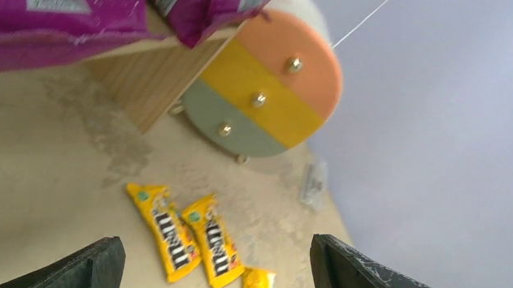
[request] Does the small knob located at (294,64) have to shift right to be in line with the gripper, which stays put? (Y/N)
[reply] N
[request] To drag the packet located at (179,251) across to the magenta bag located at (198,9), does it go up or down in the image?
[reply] up
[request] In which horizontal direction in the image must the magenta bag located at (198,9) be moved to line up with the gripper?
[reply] right
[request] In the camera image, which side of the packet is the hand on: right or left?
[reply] right
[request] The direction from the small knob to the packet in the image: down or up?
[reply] down
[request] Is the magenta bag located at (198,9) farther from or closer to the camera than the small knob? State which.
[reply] closer
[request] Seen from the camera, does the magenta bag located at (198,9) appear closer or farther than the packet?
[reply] closer
